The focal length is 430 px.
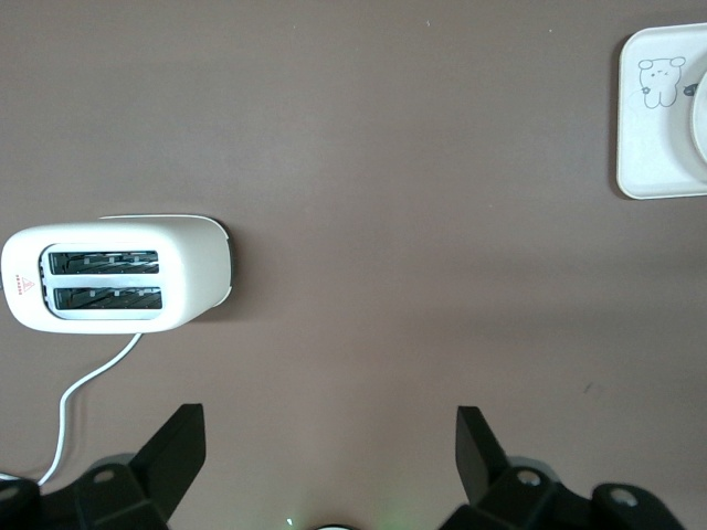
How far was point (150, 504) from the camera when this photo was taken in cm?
9.1

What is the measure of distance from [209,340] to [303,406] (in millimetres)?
177

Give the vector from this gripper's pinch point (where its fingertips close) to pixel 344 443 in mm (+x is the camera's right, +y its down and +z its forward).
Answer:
(-10, 210, 504)

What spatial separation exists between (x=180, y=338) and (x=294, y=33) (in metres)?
0.472

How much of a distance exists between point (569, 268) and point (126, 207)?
65.2 centimetres

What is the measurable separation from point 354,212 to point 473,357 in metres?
0.278

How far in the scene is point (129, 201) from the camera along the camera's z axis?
0.625 metres

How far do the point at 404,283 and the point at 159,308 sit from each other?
0.327 m

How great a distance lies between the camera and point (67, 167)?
62.1cm

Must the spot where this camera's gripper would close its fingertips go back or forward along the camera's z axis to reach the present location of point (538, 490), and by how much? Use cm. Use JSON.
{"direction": "back", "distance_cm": 6.5}

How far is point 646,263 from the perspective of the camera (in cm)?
60.7

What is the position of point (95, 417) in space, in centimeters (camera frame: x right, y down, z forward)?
(-41.9, 23.8, 68.1)

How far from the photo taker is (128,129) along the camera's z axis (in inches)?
24.00

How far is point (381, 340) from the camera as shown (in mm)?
641

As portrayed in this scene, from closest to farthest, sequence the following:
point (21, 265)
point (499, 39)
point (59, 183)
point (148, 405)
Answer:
point (21, 265), point (499, 39), point (59, 183), point (148, 405)

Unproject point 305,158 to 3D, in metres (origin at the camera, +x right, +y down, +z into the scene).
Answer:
(-0.073, -0.158, 0.606)

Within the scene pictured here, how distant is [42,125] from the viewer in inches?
24.16

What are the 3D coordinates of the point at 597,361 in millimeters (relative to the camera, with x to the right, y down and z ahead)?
(357, 137, 632)

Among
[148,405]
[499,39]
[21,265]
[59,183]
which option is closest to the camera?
[21,265]

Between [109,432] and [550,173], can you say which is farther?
[109,432]

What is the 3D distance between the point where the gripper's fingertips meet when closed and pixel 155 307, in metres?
0.397

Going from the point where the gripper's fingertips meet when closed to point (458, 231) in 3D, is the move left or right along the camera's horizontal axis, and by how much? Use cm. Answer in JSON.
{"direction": "right", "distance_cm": 15.6}

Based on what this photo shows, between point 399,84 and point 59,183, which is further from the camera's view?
point 59,183

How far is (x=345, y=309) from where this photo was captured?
63.6 cm

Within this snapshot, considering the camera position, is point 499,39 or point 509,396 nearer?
point 499,39

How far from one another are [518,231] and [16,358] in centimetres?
79.4

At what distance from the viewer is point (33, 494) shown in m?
0.105
